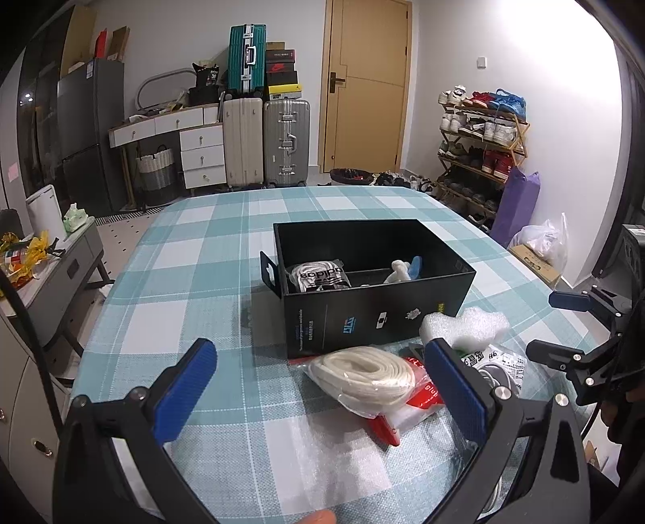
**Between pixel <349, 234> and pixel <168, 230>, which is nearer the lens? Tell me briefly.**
Pretty sure it's pixel <349, 234>.

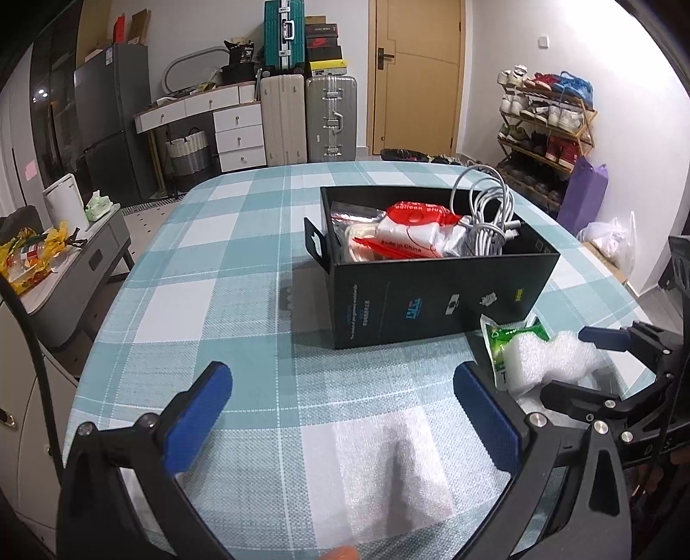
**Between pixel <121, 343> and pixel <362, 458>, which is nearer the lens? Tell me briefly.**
Pretty sure it's pixel <362, 458>.

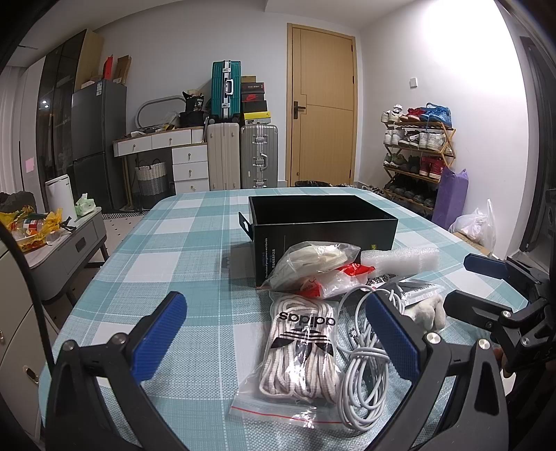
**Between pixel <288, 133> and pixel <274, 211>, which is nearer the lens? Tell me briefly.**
Pretty sure it's pixel <274, 211>.

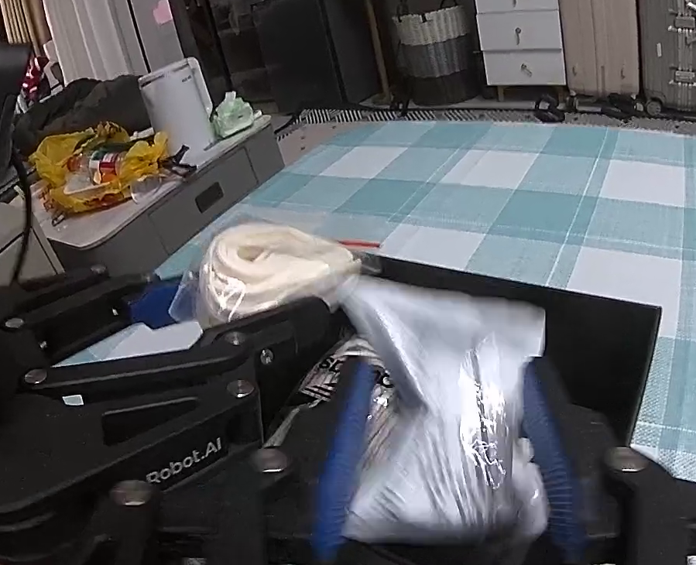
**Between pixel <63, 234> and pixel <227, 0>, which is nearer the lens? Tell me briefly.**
Pretty sure it's pixel <63, 234>.

